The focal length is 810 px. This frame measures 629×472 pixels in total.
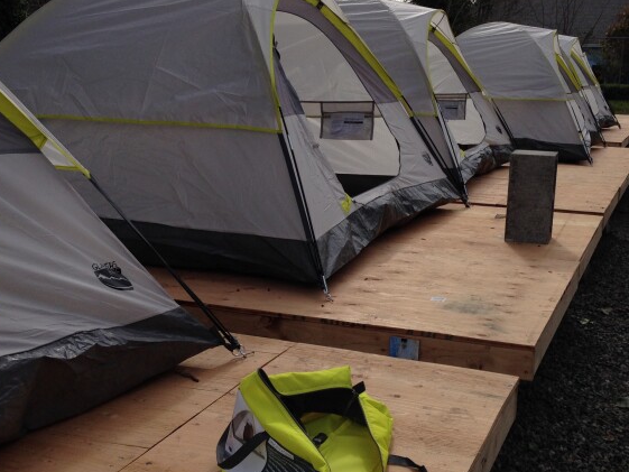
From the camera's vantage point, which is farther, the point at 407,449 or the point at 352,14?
the point at 352,14

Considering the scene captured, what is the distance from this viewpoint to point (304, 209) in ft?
12.8

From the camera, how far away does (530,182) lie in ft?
16.6

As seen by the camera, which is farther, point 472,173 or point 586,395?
point 472,173

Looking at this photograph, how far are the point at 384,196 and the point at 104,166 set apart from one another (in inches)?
67.7

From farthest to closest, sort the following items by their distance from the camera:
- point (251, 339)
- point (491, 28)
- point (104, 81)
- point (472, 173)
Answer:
point (491, 28) → point (472, 173) → point (104, 81) → point (251, 339)

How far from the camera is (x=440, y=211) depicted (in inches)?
239

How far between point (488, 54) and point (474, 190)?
372 cm

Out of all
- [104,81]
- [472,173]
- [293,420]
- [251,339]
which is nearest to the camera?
[293,420]

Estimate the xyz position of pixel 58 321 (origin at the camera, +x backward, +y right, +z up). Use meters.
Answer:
(-2.60, -0.81, -0.27)

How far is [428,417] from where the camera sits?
2696 millimetres

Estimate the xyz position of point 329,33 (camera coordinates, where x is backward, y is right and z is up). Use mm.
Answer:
(-5255, 96, 1332)

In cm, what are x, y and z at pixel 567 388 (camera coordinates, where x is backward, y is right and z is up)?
(-413, 129, -78)

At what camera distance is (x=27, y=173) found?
2.75 metres

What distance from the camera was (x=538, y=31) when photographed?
1063 cm

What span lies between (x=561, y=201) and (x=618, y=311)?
4.86 ft

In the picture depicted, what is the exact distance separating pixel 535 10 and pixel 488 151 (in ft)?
60.4

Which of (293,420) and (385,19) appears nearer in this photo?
(293,420)

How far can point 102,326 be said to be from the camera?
2.71 meters

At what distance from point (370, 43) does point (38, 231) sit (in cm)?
524

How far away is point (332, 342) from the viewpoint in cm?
365

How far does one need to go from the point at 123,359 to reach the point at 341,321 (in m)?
1.13

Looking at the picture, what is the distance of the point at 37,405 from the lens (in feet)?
8.29
